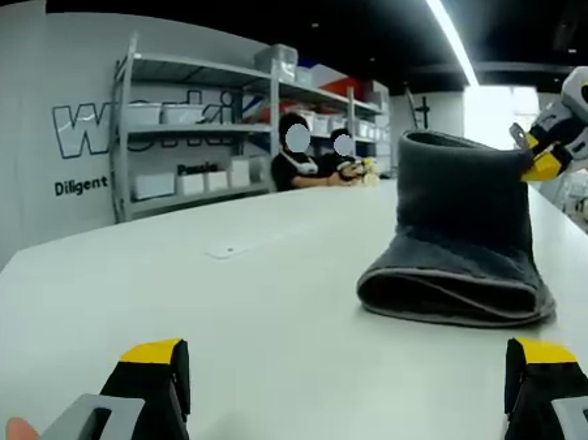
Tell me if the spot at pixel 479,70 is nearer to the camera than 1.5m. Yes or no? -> No
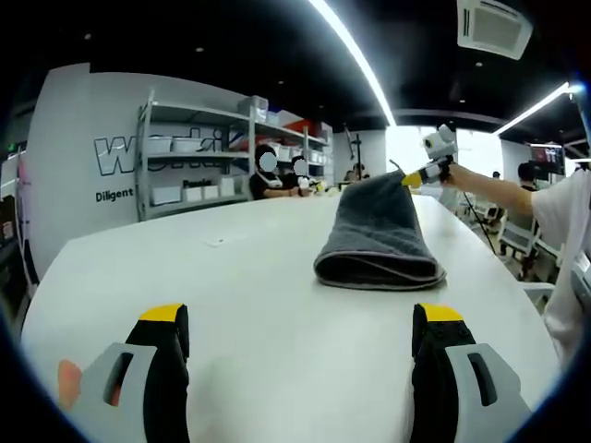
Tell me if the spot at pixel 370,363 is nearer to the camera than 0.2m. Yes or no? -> Yes
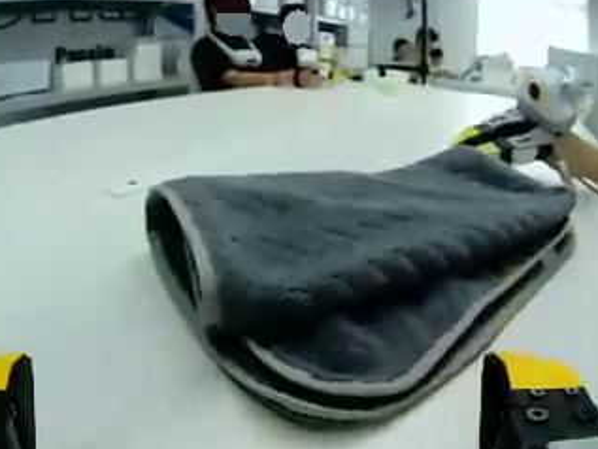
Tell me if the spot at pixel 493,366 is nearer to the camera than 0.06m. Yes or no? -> No
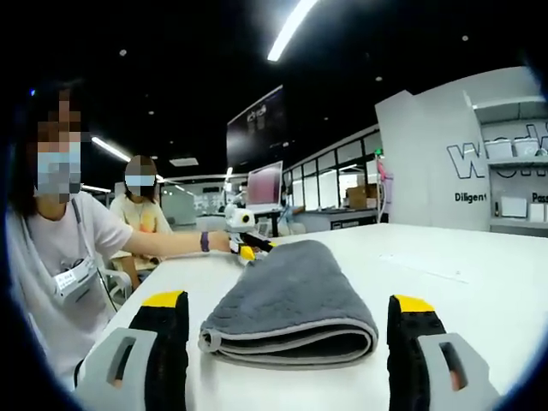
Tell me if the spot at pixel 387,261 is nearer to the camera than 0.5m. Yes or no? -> Yes
